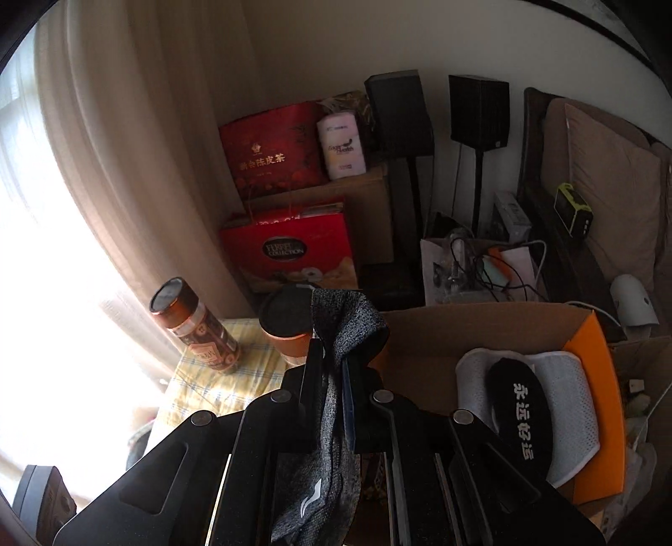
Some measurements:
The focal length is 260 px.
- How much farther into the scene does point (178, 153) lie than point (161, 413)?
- 2.9 inches
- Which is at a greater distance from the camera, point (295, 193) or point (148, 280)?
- Point (295, 193)
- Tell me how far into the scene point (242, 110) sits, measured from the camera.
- 24.0 inches
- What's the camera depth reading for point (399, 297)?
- 25.2 inches
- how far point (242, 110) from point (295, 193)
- 13.3 inches
